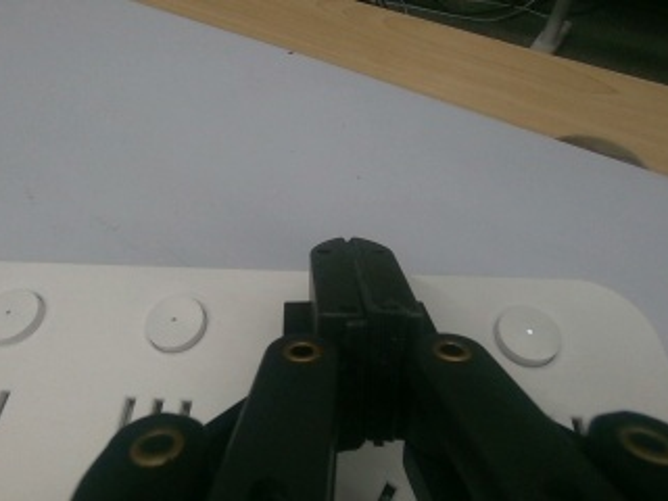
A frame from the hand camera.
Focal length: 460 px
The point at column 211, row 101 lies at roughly 0.209 m from the camera.
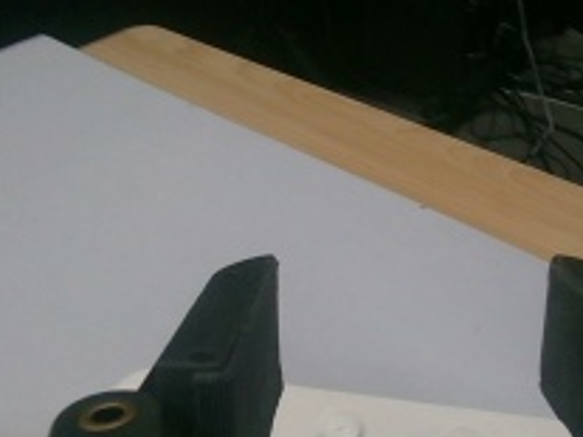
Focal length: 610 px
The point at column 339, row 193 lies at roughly 0.364 m from the camera.
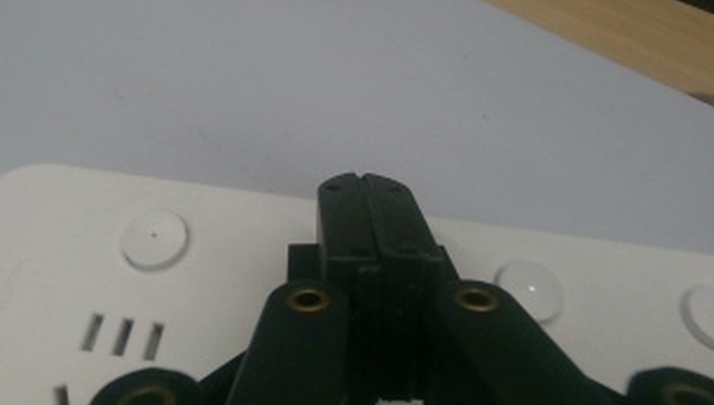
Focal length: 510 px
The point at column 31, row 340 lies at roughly 0.096 m from the camera.
